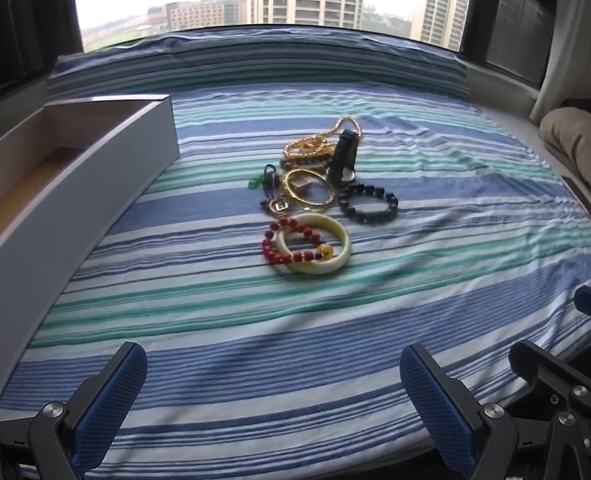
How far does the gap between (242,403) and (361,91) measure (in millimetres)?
700

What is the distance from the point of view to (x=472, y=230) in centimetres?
35.7

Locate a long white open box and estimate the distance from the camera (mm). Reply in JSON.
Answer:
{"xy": [29, 210], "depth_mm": 189}

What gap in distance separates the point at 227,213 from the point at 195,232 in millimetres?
44

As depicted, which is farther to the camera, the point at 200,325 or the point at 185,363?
the point at 200,325

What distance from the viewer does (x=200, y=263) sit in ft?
0.940

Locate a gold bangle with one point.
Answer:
(307, 186)

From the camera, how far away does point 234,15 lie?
0.673 meters

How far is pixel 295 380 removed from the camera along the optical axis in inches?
8.53

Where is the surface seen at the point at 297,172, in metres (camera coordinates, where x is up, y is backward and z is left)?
(0.086, -0.381, -0.004)

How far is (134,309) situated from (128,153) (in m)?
0.184

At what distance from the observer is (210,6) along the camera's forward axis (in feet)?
2.096

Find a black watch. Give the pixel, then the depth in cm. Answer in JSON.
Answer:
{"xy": [344, 156], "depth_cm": 35.8}

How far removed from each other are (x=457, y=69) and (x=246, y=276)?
917 millimetres

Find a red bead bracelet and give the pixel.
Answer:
[274,241]

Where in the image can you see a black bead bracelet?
(368, 205)

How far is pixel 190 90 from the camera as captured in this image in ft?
2.011

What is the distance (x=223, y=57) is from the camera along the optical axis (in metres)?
0.604

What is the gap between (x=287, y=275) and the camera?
0.938ft

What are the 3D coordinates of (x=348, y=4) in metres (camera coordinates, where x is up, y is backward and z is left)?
(0.717, -0.705, -0.178)

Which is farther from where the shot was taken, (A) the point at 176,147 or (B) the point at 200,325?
(A) the point at 176,147

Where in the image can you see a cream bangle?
(326, 265)

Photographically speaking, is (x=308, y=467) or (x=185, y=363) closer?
(x=308, y=467)
